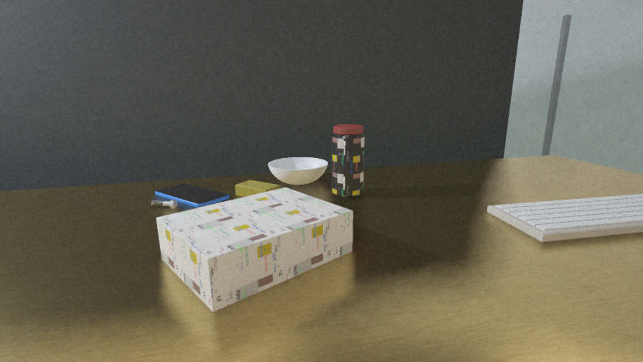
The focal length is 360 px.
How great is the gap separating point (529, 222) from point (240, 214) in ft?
1.441

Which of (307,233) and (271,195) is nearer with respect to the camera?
(307,233)

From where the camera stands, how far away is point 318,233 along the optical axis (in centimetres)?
45.3

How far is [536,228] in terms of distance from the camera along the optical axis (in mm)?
545

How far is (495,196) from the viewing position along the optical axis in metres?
0.741

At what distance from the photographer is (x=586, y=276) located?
0.435 metres

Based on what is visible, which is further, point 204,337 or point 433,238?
point 433,238

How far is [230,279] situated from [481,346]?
9.80 inches

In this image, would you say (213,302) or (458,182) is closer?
(213,302)

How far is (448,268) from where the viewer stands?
0.456 meters

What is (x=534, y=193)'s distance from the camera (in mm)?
758

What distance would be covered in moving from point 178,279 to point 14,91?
2.974ft

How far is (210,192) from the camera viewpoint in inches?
29.70

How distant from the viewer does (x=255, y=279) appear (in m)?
0.401

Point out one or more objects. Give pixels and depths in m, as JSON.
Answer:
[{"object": "bolt", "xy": [171, 204], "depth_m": 0.680}, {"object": "block", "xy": [254, 187], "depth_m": 0.733}, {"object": "box", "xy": [252, 243], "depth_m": 0.392}, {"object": "bowl", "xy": [298, 174], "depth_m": 0.795}]

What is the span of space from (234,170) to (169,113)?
25.5cm

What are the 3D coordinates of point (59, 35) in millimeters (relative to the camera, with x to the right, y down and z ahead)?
(-694, -385, 955)

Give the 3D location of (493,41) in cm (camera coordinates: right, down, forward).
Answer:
(59.7, -48.4, 125.3)
